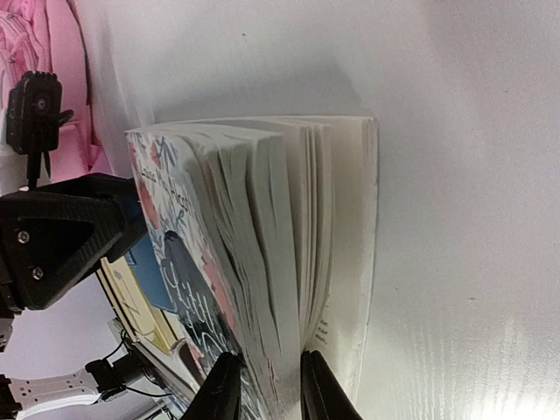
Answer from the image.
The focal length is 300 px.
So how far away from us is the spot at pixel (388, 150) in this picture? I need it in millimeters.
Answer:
approx. 77 millimeters
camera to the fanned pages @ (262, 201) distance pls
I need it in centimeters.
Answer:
approx. 7.3 centimeters
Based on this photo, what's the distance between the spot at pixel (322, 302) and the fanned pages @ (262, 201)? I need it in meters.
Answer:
approx. 0.044 meters
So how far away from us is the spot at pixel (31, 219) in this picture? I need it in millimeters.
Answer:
approx. 123 millimeters
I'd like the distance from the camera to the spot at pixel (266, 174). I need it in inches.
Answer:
approx. 2.8 inches
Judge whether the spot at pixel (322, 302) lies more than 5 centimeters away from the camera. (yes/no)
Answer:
yes
